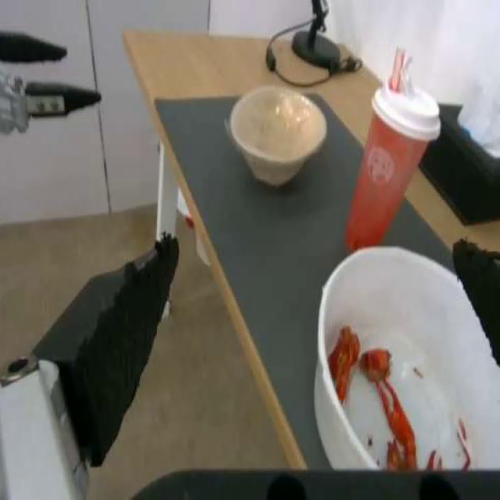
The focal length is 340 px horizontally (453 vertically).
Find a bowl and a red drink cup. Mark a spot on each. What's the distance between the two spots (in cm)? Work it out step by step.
Bowl: pixel (277, 127), depth ≈ 62.4 cm
Red drink cup: pixel (405, 122), depth ≈ 39.9 cm
Offset in the image plane ≈ 17.0 cm
Depth offset = 62.4 − 39.9 = 22.5 cm
Distance = √(offset in the image plane² + depth offset²) = √(17.0² + 22.5²) = 28.2 cm
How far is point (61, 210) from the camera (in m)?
1.36
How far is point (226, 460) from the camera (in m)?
0.99
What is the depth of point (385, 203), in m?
0.46
